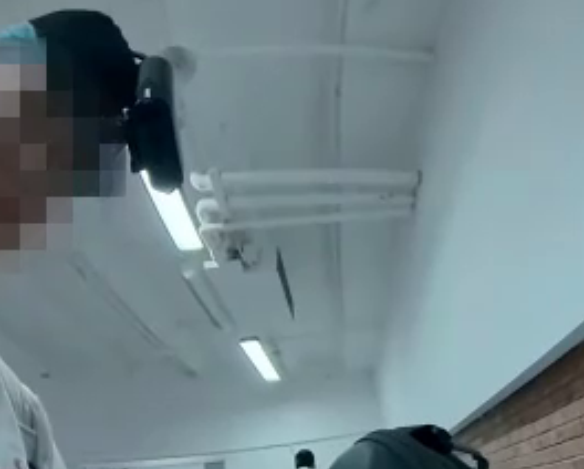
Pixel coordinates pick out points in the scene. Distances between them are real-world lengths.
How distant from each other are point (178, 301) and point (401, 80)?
289.8cm

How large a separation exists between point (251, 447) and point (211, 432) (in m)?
0.62

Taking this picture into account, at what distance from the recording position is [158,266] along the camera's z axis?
10.737ft

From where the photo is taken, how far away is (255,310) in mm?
3643

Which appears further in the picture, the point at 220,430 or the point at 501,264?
the point at 220,430

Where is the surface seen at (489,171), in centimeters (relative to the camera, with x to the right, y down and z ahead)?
(71.1, -28.0, 115.4)

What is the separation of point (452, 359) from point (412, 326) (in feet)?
2.71

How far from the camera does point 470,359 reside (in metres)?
1.25

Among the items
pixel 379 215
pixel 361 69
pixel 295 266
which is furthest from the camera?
pixel 295 266

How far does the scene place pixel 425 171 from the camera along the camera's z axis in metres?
2.05

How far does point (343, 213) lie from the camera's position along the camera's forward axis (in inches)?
95.26

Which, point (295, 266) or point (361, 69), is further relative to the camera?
point (295, 266)

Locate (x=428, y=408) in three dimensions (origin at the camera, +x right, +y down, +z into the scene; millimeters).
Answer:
(827, 1137, 1893)

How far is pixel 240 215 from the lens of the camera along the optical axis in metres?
2.44

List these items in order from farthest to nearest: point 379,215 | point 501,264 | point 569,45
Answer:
point 379,215 > point 501,264 > point 569,45

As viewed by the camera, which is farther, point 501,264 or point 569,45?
point 501,264

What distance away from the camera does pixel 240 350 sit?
173.16 inches

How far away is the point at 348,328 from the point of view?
389.7 cm

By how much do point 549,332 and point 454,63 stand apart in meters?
1.44

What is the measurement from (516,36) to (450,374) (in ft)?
5.07

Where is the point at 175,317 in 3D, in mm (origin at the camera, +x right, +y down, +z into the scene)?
(-1303, 839, 3896)

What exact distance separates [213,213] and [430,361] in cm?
168.2

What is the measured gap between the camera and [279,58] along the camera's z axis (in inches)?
81.14
